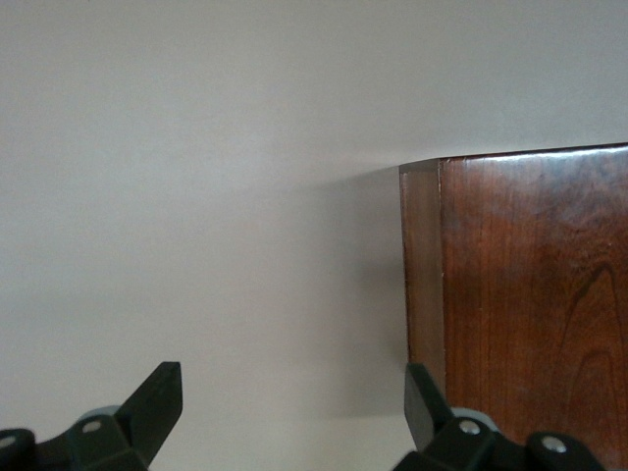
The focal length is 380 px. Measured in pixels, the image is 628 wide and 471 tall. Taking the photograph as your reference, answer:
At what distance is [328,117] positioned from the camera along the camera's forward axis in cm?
56.3

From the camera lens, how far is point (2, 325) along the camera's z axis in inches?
24.95

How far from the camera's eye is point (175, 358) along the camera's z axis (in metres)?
0.632

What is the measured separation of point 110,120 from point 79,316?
324 millimetres

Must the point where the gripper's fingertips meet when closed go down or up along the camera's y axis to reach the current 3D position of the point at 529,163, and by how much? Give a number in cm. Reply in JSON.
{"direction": "up", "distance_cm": 13.4}

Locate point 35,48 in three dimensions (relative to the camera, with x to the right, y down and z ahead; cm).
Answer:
(-42.0, -28.5, 56.4)

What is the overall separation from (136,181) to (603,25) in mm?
715

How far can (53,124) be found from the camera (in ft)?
1.903

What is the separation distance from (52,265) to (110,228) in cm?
11.9

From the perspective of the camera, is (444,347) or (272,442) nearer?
(444,347)

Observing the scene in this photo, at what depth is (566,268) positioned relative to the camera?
14.55 inches

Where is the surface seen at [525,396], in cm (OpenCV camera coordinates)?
(21.7, 16.4, 39.2)

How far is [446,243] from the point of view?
1.215 ft

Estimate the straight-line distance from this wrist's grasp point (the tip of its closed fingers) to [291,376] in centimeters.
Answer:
49.4

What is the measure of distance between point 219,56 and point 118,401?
590 mm

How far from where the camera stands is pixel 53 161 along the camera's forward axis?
58.9 centimetres

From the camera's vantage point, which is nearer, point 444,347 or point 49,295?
point 444,347

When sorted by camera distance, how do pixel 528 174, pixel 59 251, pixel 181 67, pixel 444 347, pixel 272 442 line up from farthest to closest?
pixel 272 442, pixel 59 251, pixel 181 67, pixel 444 347, pixel 528 174

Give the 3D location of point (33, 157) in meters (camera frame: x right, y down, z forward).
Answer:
(-0.443, -0.129, 0.589)

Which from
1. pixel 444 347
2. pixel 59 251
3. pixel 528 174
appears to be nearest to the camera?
pixel 528 174

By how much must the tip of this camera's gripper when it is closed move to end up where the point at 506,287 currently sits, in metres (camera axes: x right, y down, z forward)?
(0.198, -0.015, 0.210)

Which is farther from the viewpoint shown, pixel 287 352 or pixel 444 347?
pixel 287 352

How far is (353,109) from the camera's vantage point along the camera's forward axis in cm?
56.0

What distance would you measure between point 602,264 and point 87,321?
2.358 feet

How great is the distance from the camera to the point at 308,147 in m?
0.571

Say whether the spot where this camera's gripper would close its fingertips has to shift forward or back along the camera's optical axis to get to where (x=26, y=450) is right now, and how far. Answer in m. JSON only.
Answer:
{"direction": "back", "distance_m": 0.067}

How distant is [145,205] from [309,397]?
1.348ft
